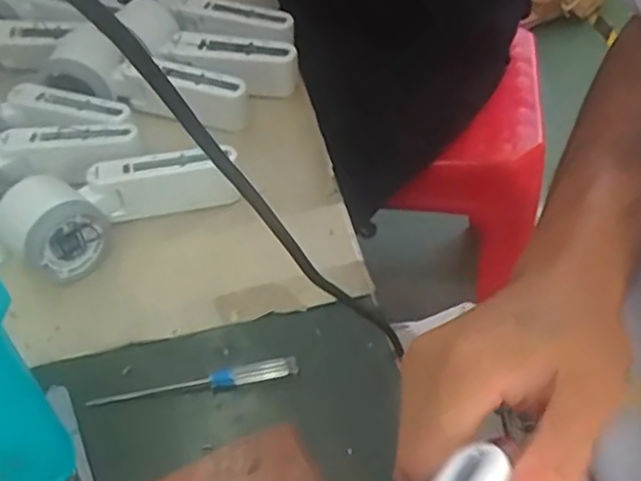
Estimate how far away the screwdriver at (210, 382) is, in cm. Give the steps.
Edge pixels: (86, 406), (297, 365)
True span across the view ≈ 12.9 cm
Span in the image = √((297 - 86)² + (406 - 365)²) = 215 px
Focal length ≈ 630 px
Depth = focal length × true span / span in the image = 630 × 12.9 / 215 = 37.8 cm
